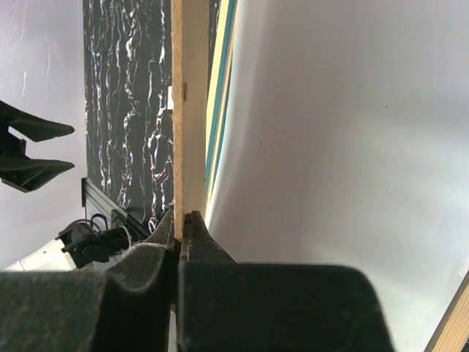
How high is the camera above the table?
30.5 cm
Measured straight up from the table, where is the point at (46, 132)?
18.5 cm
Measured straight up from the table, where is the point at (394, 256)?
0.0 cm
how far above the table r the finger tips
22.3 cm
